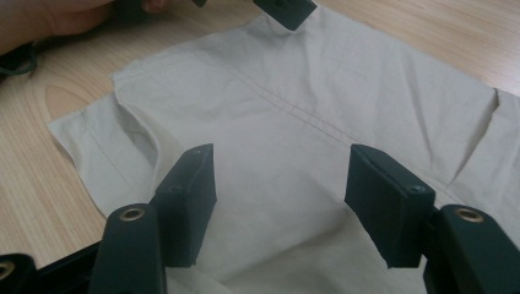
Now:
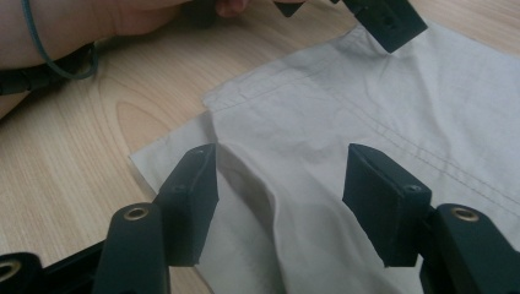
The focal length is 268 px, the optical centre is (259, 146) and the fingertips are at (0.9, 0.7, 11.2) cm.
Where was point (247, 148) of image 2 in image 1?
[145, 111]
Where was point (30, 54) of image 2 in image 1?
out of view
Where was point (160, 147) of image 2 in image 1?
[75, 117]
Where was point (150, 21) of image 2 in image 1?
[84, 21]
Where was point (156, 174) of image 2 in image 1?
[71, 139]
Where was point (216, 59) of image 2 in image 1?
[142, 49]
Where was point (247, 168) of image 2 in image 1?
[145, 128]
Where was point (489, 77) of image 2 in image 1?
[360, 49]
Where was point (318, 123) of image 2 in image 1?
[210, 90]
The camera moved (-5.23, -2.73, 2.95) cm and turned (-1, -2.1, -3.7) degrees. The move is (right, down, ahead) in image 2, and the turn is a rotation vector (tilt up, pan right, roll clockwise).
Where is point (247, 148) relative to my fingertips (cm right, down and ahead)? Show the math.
In image 1: (145, 111)
Lens distortion: small
Without the rotation = (145, 111) rotated by (1, 2.1, 3.7) degrees = (159, 100)
Shift in x = 159 - 247 = -88 px
Pixels from centre = 159 - 259 = -100 px
Depth = (focal length · move right - pixels from centre · move ahead) / shift = (268 · (-5.23) - (-100) · 2.95) / (-88) = (-1401.64 - (-295)) / (-88) = -1106.64 / (-88) = 12.6 cm
Right of the camera = (x - centre x) · depth / focal length = (247 - 259) · 12.6 / 268 = -0.6 cm
Down from the camera = (y - centre y) · depth / focal length = (148 - 146) · 12.6 / 268 = 0.1 cm
Offset = (right, down, depth) - fingertips = (-0.6, 0.1, 12.6) - (0.9, 0.7, 11.2) = (-1.5, -0.6, 1.4) cm
Between the fingers? maybe
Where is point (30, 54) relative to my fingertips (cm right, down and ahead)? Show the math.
In image 1: out of view, so can't triangulate
Depth ≈ 13.8 cm
Right of the camera ≈ -12.0 cm
Down from the camera ≈ -4.8 cm
Offset = (right, down, depth) - fingertips = (-12.0, -4.8, 13.8) - (0.9, 0.7, 11.2) = (-12.9, -5.5, 2.6) cm
Between the fingers? no
